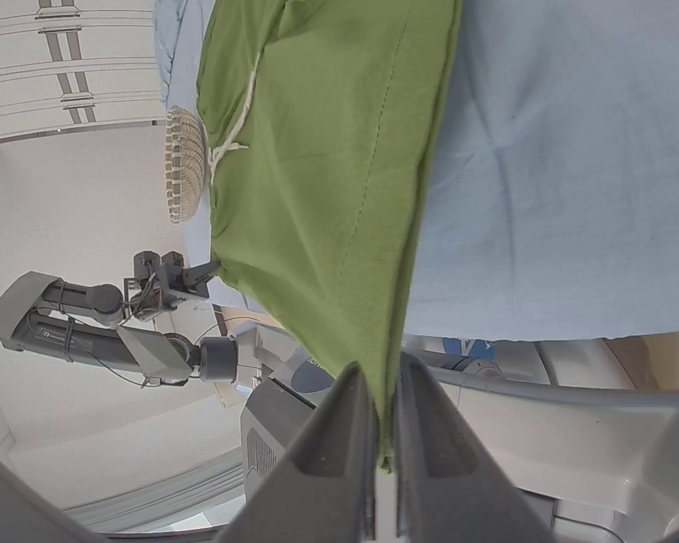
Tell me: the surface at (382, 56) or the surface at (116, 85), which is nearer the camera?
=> surface at (382, 56)
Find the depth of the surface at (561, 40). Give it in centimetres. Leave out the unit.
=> 8.3
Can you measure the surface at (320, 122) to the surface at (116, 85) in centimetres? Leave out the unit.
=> 231.7
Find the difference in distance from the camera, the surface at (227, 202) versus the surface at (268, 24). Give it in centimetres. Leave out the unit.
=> 19.8
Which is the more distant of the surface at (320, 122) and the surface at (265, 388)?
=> surface at (265, 388)
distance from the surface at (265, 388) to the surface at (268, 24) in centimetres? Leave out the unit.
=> 37.2
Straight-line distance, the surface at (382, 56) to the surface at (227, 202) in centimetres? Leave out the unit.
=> 34.9
